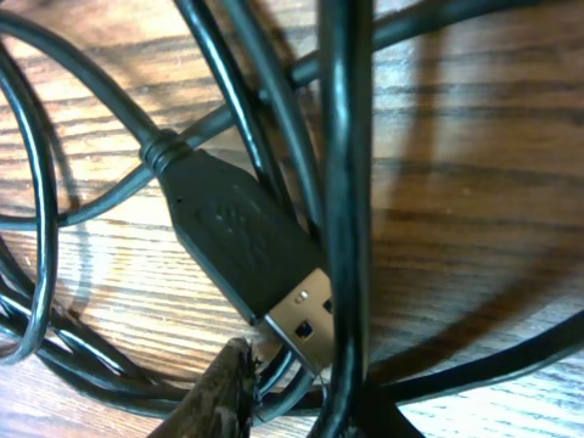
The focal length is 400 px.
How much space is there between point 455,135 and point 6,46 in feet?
0.327

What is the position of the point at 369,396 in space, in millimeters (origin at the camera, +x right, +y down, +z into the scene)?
(13, 30, 67)

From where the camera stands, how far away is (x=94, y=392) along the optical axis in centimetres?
14.7

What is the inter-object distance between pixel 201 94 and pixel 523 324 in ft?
0.246

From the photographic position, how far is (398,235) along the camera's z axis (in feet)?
0.244

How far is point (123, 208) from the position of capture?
3.99 inches

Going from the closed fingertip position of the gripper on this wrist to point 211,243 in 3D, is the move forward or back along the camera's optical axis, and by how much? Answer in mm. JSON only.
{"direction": "back", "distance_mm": 25}

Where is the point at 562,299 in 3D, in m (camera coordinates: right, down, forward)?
(0.047, 0.014, 0.067)

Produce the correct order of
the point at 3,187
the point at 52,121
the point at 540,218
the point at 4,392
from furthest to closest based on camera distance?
the point at 4,392 > the point at 3,187 > the point at 52,121 > the point at 540,218

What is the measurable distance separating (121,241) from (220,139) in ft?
0.158

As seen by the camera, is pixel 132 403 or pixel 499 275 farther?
pixel 132 403

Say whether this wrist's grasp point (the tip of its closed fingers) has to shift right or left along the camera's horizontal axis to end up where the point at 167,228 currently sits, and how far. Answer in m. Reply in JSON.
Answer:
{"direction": "left", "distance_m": 0.032}

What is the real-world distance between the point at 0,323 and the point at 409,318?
151 millimetres

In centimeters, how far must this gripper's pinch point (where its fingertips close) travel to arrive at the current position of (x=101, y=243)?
6.4

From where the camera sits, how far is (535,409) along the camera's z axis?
8.0 cm

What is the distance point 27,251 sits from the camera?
0.131 metres

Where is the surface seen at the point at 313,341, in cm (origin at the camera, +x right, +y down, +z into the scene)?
(0.4, 2.1, 6.9)

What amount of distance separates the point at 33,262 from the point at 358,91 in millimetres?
127

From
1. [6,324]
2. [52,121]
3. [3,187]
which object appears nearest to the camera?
[52,121]

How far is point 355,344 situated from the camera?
0.065 metres

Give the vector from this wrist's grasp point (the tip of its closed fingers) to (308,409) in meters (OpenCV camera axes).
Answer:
(0.003, 0.015, 0.008)

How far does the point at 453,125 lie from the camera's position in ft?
0.202

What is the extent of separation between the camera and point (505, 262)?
6.9 cm

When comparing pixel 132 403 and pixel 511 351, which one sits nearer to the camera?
pixel 511 351

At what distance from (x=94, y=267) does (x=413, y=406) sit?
0.097 metres

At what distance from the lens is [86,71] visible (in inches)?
3.08

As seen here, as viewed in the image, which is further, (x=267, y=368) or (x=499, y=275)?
(x=267, y=368)
